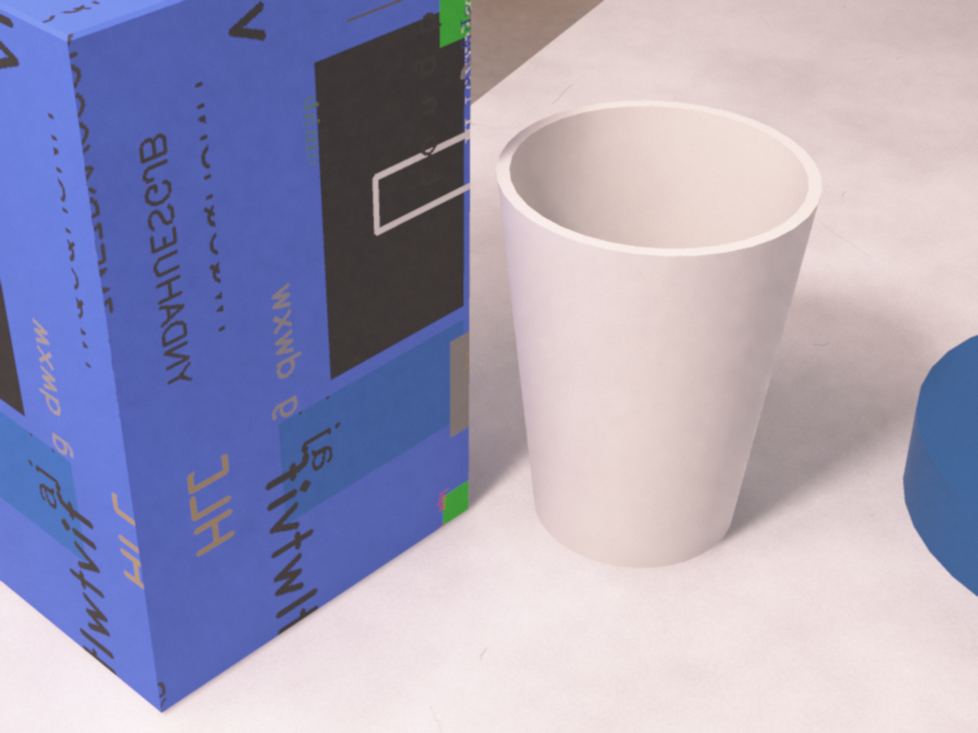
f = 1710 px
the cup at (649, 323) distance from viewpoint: 37.9 centimeters.
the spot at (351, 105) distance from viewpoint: 35.3 centimeters.
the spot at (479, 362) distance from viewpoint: 50.6 centimeters.
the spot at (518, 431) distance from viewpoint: 47.8 centimeters.
